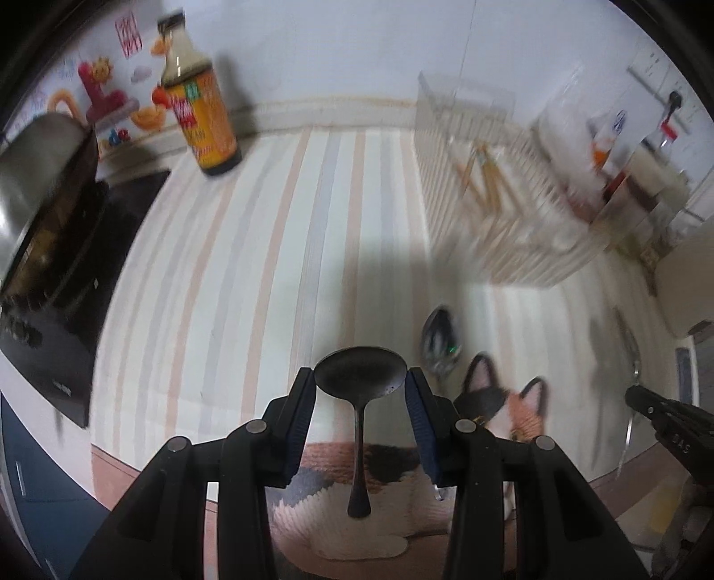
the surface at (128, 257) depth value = 27.5 cm
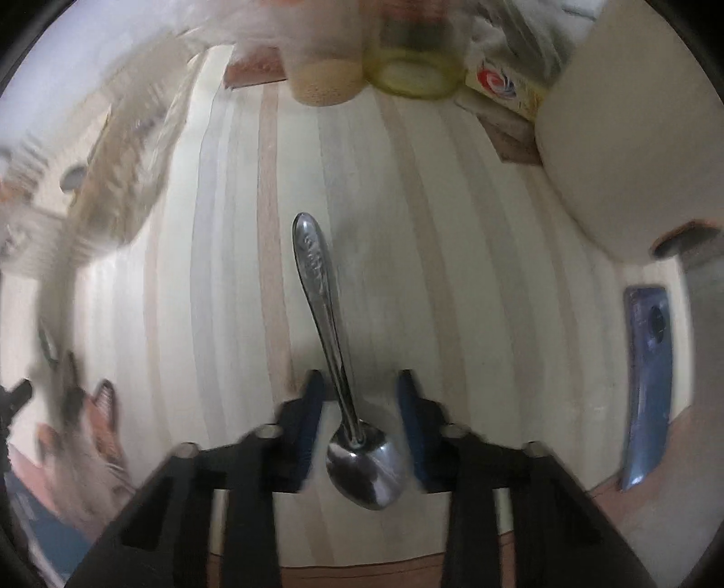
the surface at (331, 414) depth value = 12.9 cm
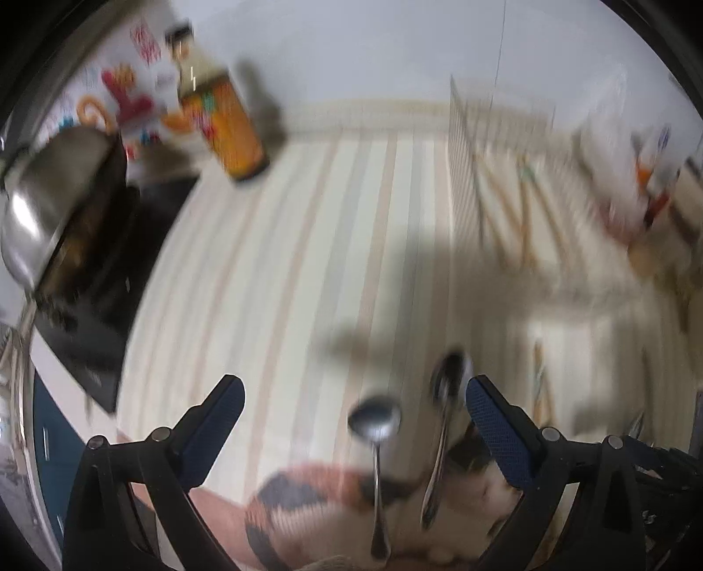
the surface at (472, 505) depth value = 16.3 cm
